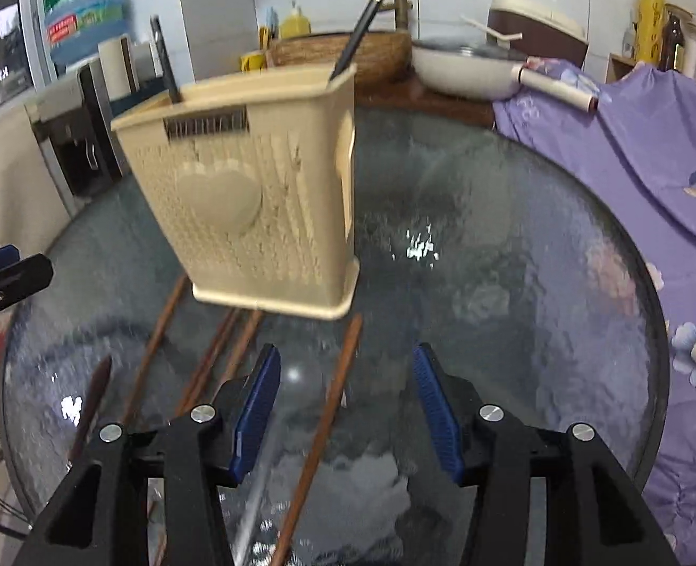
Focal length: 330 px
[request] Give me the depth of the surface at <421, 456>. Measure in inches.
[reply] 6.4 inches
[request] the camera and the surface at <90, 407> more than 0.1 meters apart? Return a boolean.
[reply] true
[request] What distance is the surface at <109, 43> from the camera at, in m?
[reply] 0.473 meters
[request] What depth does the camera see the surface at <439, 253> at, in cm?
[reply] 27.6 centimeters
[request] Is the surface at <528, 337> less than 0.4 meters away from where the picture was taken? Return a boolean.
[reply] true
